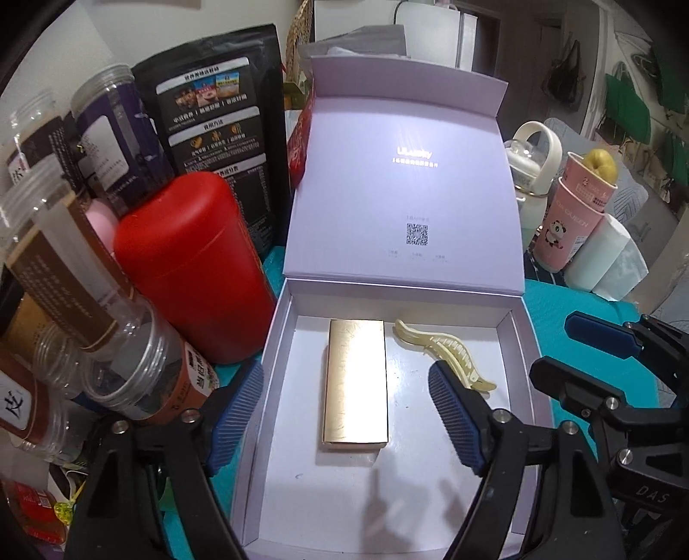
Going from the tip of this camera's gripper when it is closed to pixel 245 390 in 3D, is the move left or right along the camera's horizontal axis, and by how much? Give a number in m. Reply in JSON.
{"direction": "left", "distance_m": 0.039}

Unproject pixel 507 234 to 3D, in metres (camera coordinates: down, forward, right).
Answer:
(-0.054, 0.213, 0.157)

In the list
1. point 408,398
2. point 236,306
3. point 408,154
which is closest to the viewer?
point 236,306

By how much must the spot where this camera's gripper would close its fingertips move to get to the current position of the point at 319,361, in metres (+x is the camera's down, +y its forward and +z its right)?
(0.028, 0.100, -0.021)

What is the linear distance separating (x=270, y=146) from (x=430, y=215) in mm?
165

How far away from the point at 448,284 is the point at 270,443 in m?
0.196

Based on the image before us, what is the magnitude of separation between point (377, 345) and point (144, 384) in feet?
0.547

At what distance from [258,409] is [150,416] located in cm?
8.0

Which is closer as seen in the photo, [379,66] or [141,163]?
[141,163]

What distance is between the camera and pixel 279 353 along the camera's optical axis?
206mm

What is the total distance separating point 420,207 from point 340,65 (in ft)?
0.608

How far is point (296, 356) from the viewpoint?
0.233 meters

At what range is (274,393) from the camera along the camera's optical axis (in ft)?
0.638

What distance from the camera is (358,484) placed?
164mm

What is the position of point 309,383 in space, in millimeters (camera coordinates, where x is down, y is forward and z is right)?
(80, 218, -29)

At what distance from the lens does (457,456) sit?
173 mm

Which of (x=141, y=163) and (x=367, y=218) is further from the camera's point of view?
(x=367, y=218)

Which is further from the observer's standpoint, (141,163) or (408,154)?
(408,154)

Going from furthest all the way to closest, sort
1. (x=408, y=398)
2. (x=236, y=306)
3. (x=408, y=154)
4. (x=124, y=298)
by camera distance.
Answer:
1. (x=408, y=154)
2. (x=408, y=398)
3. (x=236, y=306)
4. (x=124, y=298)

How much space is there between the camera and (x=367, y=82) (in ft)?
0.743

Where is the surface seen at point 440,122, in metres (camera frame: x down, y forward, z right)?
(-0.187, 0.234, 0.108)

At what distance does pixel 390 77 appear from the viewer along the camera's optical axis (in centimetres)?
21.6

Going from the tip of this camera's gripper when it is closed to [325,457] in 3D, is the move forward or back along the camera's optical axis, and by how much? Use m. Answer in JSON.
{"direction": "forward", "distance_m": 0.047}

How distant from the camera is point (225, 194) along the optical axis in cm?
15.5

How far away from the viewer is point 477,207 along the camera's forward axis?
0.218 metres

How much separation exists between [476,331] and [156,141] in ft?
1.103

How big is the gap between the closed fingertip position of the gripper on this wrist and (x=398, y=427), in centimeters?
10.9
